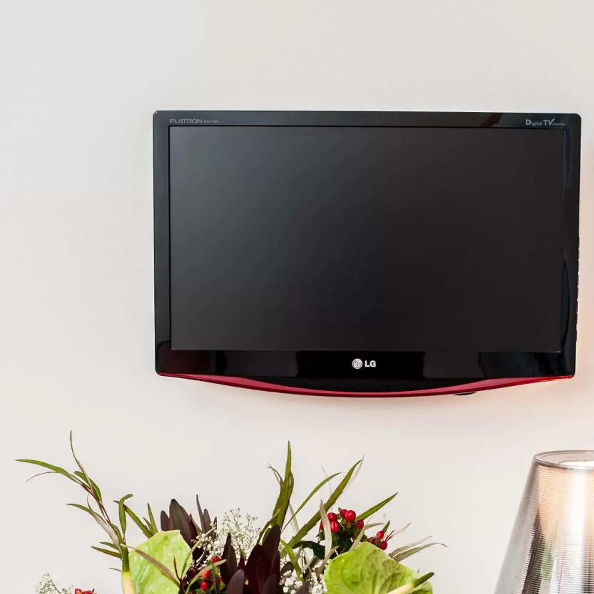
Estimate depth: the spot at <558, 21>. Measure in cm. Just the number.
Answer: 202
At what distance from the camera does the wall mounted television at <366, 249> appear in cm? Just the number.
Answer: 202
Distance of the spot at <105, 376> from camera < 80 cm?
Answer: No.
